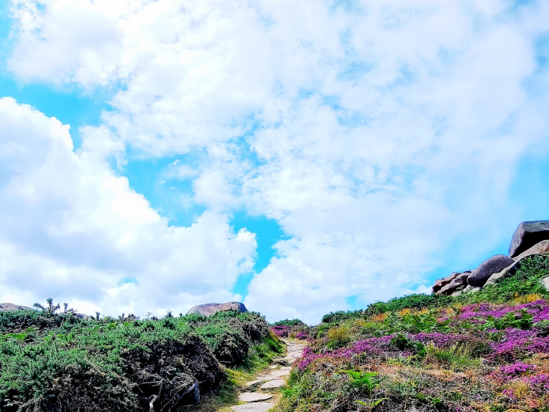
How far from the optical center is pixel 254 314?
2042cm

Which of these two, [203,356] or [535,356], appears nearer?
[535,356]

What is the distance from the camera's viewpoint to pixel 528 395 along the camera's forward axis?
596cm

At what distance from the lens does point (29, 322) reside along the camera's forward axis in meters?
12.5

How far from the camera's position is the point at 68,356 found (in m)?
6.77

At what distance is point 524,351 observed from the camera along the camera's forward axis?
317 inches

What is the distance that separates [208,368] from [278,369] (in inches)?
174

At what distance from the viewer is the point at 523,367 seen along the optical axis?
7.04 metres

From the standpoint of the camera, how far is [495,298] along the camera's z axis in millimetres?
19296

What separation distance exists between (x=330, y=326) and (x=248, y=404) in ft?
33.6

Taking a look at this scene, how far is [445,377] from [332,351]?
14.2 feet

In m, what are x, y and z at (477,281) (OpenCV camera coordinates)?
(13.47, 5.01, 26.12)

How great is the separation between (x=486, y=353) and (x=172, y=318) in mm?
10497

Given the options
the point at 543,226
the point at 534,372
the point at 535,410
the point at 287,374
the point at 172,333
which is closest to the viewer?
the point at 535,410

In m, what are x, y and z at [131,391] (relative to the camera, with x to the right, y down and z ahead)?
(-2.56, 3.31, 7.17)

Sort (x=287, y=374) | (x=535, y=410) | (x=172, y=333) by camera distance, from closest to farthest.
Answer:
(x=535, y=410), (x=172, y=333), (x=287, y=374)

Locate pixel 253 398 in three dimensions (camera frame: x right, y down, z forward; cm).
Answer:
(-50, 454, 940)

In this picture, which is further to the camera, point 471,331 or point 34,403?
point 471,331

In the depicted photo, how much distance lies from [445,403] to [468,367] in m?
2.28

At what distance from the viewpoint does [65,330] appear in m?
11.2

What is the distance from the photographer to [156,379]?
790cm

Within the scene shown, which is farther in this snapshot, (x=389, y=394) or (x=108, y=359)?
(x=108, y=359)

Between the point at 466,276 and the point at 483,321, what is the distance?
19.1 m
